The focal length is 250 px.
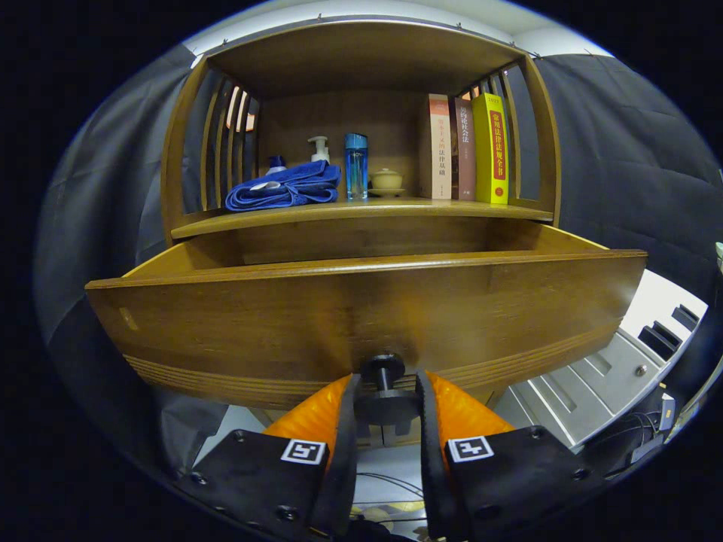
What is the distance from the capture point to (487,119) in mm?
329

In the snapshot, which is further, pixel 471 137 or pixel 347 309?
pixel 471 137

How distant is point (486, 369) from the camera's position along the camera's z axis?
15.3cm

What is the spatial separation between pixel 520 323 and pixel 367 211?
0.201 metres

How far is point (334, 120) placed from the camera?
52.8 centimetres

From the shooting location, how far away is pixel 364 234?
41.8cm

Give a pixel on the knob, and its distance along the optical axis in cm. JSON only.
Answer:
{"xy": [384, 370], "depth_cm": 13.2}

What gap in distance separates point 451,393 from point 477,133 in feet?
1.684

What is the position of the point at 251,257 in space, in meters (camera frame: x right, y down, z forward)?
(-0.206, -0.030, 0.428)

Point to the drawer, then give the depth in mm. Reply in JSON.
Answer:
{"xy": [363, 301], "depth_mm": 129}

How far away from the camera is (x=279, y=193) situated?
0.365 m

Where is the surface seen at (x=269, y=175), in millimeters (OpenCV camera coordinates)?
(-168, -197, 394)

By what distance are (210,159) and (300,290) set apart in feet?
1.339

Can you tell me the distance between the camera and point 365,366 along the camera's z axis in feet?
0.453

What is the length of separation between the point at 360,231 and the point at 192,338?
331 mm

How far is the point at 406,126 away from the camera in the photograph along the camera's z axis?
1.766 ft

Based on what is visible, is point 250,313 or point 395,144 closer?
point 250,313

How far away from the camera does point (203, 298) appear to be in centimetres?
12.5

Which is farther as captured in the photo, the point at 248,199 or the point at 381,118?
the point at 381,118
